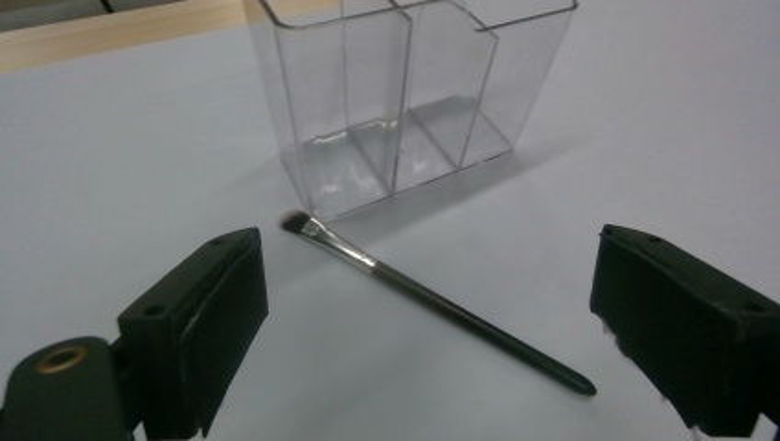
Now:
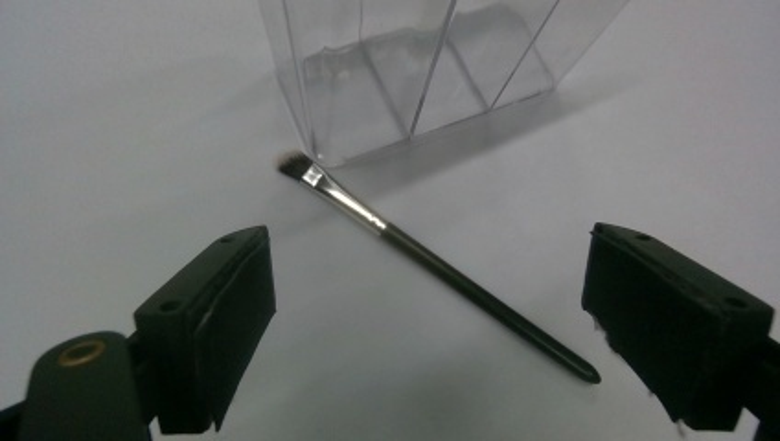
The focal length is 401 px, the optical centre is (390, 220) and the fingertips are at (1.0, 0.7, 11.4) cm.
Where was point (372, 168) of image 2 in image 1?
[362, 221]
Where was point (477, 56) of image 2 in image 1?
[443, 132]
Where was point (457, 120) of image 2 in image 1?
[431, 178]
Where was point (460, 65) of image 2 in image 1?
[430, 138]
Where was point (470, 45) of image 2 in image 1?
[436, 123]
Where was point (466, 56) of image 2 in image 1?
[433, 131]
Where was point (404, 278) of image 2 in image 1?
[395, 309]
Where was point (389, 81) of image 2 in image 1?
[371, 154]
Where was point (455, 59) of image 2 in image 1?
[424, 134]
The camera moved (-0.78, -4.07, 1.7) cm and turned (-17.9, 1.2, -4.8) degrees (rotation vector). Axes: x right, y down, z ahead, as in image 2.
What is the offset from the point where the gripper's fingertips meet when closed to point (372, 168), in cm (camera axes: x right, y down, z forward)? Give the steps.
In image 1: (362, 221)
Lens distortion: small
Corrected for the turn = (362, 221) rotated by (17.9, -1.2, 4.8) degrees = (357, 89)
Parallax in y = 89 - 168 = -79 px
Pixels from centre = 89 - 220 = -131 px
Depth = (focal length · move down - pixels from centre · move ahead) / parallax = (401 · (-4.07) - (-131) · 1.7) / (-79) = (-1632.07 - (-222.7)) / (-79) = -1409.37 / (-79) = 17.8 cm
Right of the camera = (x - centre x) · depth / focal length = (372 - 390) · 17.8 / 401 = -0.8 cm
Down from the camera = (y - centre y) · depth / focal length = (168 - 220) · 17.8 / 401 = -2.3 cm
Offset = (right, down, depth) - fingertips = (-0.8, -2.3, 17.8) - (1.0, 0.7, 11.4) = (-1.8, -3.0, 6.4) cm
Would the fingertips close on that exact spot? no
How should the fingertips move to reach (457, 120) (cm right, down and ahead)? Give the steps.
In image 1: (431, 178)
Lens distortion: small
Corrected for the turn = (431, 178) rotated by (17.9, -1.2, 4.8) degrees = (435, 47)
Parallax in y = 47 - 120 = -73 px
Pixels from centre = 47 - 220 = -173 px
Depth = (focal length · move down - pixels from centre · move ahead) / parallax = (401 · (-4.07) - (-173) · 1.7) / (-73) = (-1632.07 - (-294.1)) / (-73) = -1337.97 / (-73) = 18.3 cm
Right of the camera = (x - centre x) · depth / focal length = (457 - 390) · 18.3 / 401 = 3.1 cm
Down from the camera = (y - centre y) · depth / focal length = (120 - 220) · 18.3 / 401 = -4.6 cm
Offset = (right, down, depth) - fingertips = (3.1, -4.6, 18.3) - (1.0, 0.7, 11.4) = (2.1, -5.3, 6.9) cm
Would the fingertips close on that exact spot? no
